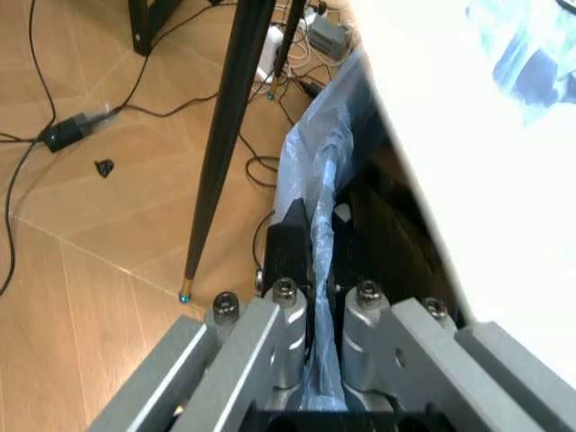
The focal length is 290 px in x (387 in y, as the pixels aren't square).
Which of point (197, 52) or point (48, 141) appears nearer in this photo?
point (48, 141)

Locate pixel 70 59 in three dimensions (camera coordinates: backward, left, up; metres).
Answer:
(-1.034, 0.770, 0.431)

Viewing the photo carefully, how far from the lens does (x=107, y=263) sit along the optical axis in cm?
77.2

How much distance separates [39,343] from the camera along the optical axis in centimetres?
65.7

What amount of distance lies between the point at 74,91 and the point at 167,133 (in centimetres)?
32.6

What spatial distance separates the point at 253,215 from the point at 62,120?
64.9 cm

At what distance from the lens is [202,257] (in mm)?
853

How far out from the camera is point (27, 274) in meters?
0.71

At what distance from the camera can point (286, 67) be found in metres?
1.37

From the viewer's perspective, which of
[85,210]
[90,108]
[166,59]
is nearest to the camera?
[85,210]

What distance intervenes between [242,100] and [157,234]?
1.794ft

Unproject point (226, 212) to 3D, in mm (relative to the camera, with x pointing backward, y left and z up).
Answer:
(-939, 190, 16)

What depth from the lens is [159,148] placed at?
3.203ft

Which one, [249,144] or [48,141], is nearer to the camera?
[48,141]

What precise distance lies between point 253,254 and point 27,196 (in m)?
0.63

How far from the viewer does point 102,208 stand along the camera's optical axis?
83.3 cm

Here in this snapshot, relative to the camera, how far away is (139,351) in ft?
2.31

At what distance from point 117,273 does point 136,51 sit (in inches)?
28.39

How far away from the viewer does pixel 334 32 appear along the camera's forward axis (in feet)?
4.94

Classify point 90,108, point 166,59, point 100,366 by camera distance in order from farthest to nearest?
point 166,59, point 90,108, point 100,366

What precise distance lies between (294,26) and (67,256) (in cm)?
87.9

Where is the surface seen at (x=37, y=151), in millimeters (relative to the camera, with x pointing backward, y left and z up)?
(-851, 731, 151)

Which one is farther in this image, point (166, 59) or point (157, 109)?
point (166, 59)
